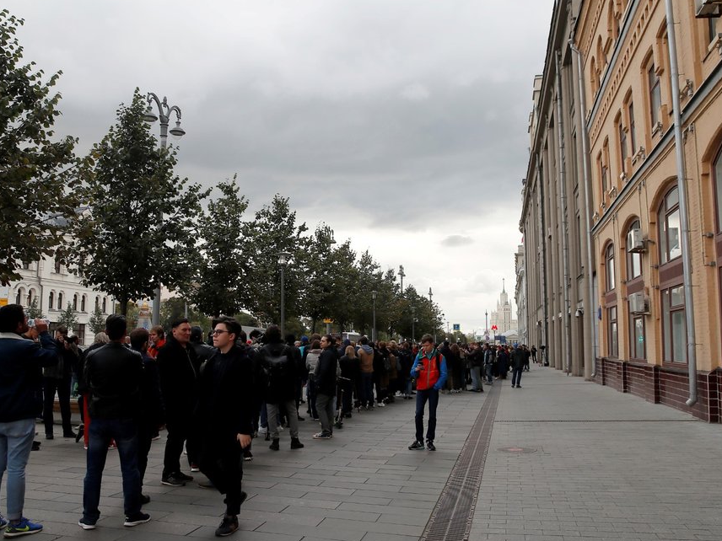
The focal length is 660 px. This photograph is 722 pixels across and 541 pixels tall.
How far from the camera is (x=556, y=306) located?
4208 centimetres

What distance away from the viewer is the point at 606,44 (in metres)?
22.2

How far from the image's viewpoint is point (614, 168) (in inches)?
851

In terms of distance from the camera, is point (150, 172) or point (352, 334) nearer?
point (150, 172)

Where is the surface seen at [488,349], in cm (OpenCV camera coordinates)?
(560, 346, 2876)

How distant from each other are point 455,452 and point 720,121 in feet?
24.5

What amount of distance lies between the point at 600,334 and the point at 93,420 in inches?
910

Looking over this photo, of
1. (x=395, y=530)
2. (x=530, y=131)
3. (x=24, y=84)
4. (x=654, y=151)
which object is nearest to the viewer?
(x=395, y=530)

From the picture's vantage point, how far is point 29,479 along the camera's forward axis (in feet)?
24.7

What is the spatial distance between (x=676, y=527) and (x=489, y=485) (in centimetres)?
225

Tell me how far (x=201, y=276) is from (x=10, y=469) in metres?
17.7

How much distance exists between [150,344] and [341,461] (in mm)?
4781

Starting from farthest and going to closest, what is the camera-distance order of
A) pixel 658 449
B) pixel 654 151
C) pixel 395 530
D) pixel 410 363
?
pixel 410 363 → pixel 654 151 → pixel 658 449 → pixel 395 530

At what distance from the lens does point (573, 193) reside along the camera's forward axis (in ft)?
105

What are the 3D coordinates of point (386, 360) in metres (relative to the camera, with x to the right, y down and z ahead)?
(0.70, 2.45, 17.95)

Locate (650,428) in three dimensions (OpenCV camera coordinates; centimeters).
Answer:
(525, 287, 1185)

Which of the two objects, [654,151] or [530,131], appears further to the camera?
[530,131]

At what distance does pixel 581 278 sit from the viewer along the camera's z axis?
30.7m

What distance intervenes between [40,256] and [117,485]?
18.7 feet

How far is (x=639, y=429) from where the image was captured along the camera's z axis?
38.7ft

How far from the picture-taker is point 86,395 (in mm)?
8476

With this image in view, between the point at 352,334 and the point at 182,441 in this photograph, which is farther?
the point at 352,334

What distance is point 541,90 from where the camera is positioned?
42.0 metres
